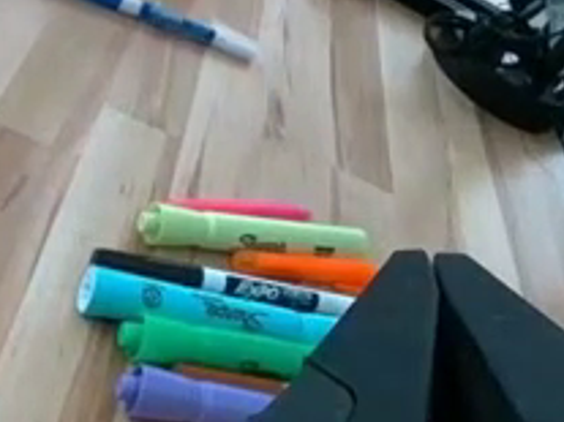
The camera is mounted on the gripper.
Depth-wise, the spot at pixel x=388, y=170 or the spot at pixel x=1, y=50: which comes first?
The spot at pixel x=1, y=50 is closer to the camera.

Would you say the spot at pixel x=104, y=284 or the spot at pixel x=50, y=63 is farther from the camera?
It's the spot at pixel x=50, y=63.

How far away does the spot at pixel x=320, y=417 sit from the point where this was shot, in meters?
Around 0.066 m.

